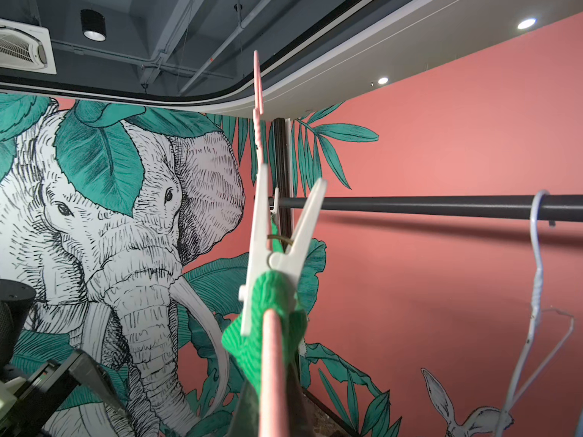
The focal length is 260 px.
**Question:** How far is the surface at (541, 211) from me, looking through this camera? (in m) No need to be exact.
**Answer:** 0.22

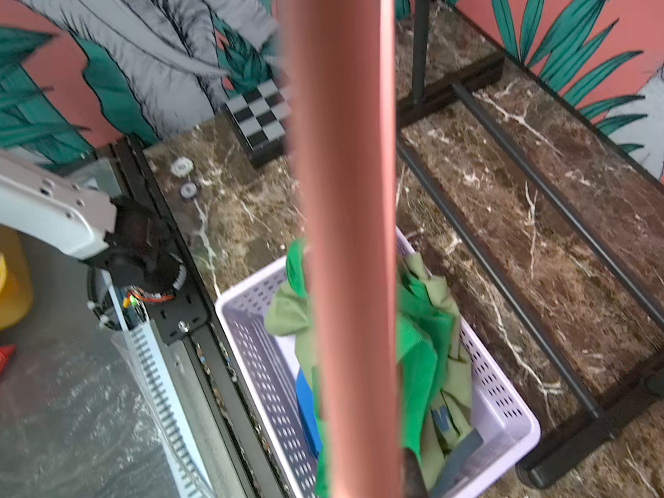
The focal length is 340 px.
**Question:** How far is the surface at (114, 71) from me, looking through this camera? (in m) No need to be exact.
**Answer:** 0.65

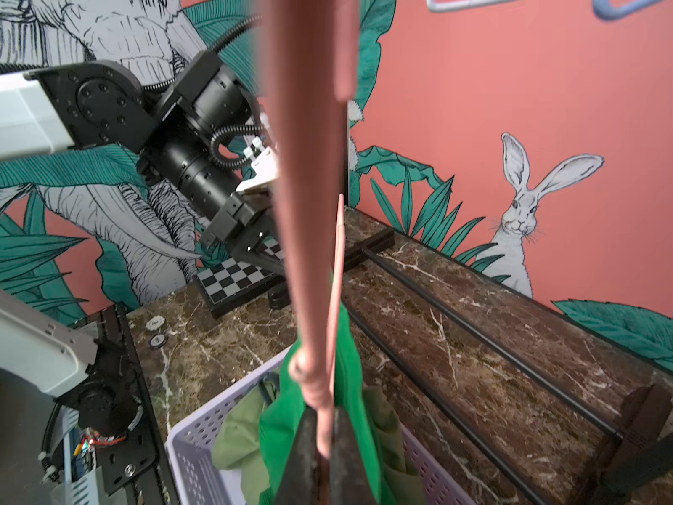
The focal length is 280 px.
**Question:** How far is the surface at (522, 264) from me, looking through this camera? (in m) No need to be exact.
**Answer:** 0.66

